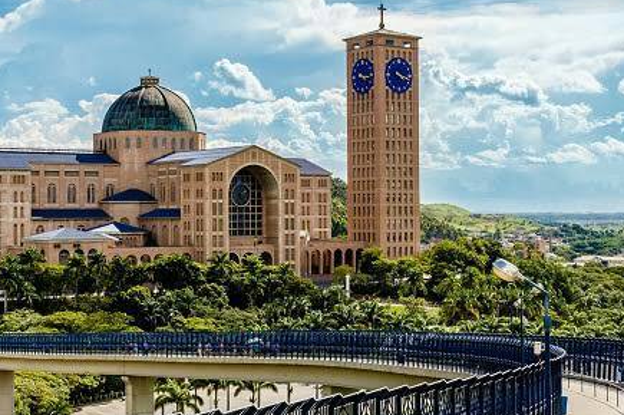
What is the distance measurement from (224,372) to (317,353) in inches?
218

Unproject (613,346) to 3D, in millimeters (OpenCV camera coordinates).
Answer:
(12216, 5648, 51111)

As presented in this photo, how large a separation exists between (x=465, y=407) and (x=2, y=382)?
140 feet

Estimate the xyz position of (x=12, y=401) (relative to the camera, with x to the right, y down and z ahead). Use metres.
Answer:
(-16.33, 10.54, 67.91)

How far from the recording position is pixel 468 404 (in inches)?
1228

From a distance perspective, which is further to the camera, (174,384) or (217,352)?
(174,384)

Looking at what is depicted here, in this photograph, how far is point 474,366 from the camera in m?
48.0

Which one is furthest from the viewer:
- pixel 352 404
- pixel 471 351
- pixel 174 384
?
pixel 174 384

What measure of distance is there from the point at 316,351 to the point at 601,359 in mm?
12461

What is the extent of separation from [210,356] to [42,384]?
19732mm

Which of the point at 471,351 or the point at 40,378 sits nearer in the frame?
the point at 471,351

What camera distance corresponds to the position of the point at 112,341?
207ft

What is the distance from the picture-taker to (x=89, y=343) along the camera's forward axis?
6423cm

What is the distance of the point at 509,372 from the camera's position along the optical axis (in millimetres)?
33748

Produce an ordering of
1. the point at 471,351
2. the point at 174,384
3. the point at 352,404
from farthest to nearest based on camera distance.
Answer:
the point at 174,384 → the point at 471,351 → the point at 352,404

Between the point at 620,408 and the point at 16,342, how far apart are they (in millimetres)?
35896

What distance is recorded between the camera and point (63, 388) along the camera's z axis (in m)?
76.5

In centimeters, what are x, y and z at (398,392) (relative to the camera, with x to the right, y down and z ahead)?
(197, 423, 2870)

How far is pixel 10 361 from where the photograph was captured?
67.2 metres

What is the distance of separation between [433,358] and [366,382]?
14.7ft

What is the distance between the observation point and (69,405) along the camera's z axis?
249ft

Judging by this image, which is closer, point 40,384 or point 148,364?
point 148,364

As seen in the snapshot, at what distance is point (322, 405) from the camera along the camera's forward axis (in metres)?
26.4
